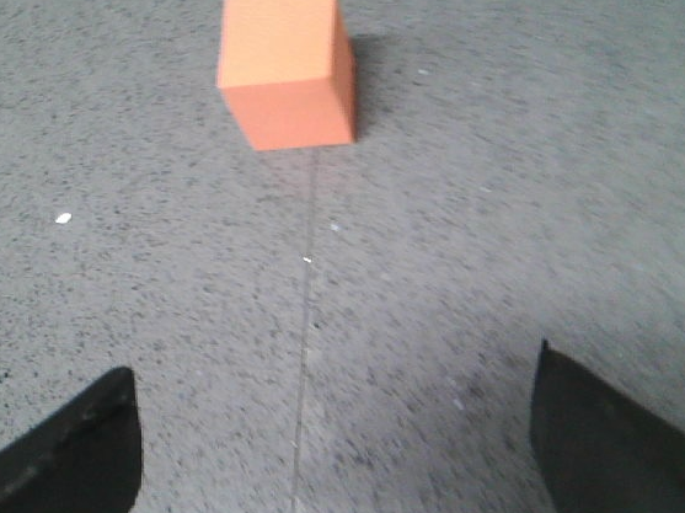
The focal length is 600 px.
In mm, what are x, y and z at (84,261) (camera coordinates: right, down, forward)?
(-150, 3, 348)

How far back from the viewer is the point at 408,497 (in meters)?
0.28

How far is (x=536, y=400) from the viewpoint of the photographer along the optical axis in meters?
0.11

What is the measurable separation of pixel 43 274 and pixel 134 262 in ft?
0.18

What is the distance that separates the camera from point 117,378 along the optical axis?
0.348 ft

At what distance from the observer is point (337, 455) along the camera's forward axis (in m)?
0.29

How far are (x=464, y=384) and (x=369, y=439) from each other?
0.170 feet

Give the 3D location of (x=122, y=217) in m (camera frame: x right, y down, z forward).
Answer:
(-0.130, -0.023, 0.355)

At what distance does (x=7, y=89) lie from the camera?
407 mm

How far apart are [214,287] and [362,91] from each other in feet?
0.48

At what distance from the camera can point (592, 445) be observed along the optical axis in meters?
0.09

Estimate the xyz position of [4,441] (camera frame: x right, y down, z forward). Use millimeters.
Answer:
(-176, 96, 317)

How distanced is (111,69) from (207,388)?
228 mm

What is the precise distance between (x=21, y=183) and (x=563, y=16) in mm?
345

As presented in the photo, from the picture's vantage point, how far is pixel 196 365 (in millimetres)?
316

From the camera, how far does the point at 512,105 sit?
342 mm

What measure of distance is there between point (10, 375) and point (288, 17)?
0.799 feet

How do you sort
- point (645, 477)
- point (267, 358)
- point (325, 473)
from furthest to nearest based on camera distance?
point (267, 358) → point (325, 473) → point (645, 477)

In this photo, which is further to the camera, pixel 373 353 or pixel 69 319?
pixel 69 319

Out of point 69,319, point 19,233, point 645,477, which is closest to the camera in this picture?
point 645,477

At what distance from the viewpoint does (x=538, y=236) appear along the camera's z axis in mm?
312

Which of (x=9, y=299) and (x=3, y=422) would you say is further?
(x=9, y=299)

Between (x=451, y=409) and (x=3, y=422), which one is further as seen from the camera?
(x=3, y=422)
